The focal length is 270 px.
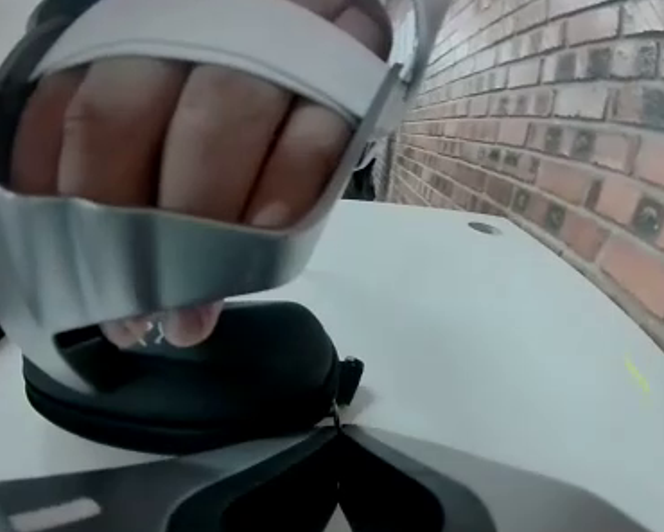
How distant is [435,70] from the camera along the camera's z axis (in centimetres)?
90.5

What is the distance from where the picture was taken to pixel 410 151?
1.271m

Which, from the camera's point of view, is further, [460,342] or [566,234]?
[566,234]

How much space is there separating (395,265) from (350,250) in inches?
2.10

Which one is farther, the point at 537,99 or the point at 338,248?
the point at 537,99

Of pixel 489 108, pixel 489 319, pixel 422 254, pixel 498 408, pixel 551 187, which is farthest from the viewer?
pixel 489 108

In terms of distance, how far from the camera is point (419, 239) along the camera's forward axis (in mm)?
341

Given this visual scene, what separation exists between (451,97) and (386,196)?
1084mm

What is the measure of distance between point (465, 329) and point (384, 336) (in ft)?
0.214

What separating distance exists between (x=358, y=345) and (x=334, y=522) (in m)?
0.105

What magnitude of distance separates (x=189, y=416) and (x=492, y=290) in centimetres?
26.3

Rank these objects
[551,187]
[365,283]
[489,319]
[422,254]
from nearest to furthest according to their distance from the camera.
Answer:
[489,319], [365,283], [422,254], [551,187]

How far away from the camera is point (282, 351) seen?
103 mm

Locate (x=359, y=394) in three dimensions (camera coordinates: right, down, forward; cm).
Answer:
(1.5, 7.0, 13.8)

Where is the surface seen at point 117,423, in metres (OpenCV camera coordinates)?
(-0.081, 0.056, 0.077)

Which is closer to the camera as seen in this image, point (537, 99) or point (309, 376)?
point (309, 376)

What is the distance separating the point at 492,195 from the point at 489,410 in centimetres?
53.8

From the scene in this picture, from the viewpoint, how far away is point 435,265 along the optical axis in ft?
0.916

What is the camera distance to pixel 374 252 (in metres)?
0.300

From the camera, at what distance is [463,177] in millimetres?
683

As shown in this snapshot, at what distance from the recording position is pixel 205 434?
3.19 inches

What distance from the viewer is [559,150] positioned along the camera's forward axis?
1.089ft

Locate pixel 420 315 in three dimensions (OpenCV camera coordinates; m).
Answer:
(0.069, 0.038, 0.202)
